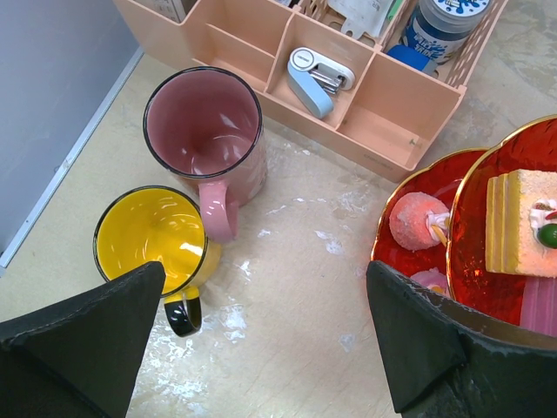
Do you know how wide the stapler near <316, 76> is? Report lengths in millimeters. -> 55 millimeters.
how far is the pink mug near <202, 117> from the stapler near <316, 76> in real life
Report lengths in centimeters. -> 11.8 centimeters.
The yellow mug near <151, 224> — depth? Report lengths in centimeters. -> 32.4 centimeters.
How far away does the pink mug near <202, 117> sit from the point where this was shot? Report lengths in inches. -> 12.0 inches.
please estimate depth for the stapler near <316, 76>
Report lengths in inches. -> 12.9 inches.
